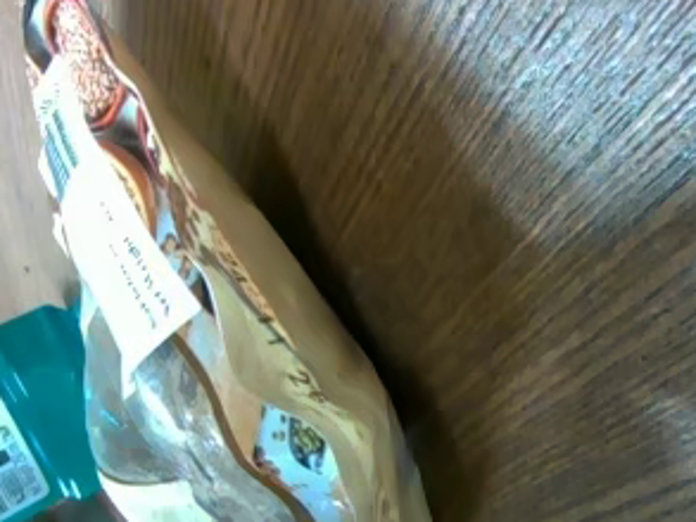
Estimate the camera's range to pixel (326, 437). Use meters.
0.118
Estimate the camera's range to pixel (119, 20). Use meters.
0.167
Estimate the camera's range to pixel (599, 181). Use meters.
0.082
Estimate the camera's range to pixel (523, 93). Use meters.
0.086
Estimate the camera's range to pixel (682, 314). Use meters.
0.079
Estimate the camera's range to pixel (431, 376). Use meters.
0.126
